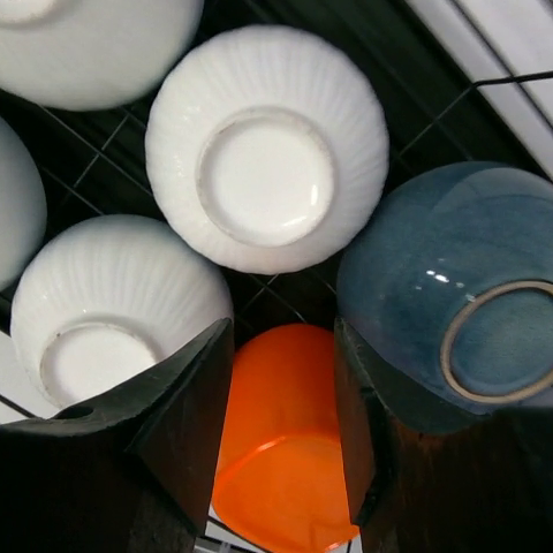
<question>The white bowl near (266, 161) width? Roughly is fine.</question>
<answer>around 100 mm</answer>
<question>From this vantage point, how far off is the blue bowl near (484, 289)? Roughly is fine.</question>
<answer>around 192 mm</answer>
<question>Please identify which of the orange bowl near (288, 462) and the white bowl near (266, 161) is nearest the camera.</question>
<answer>the white bowl</answer>
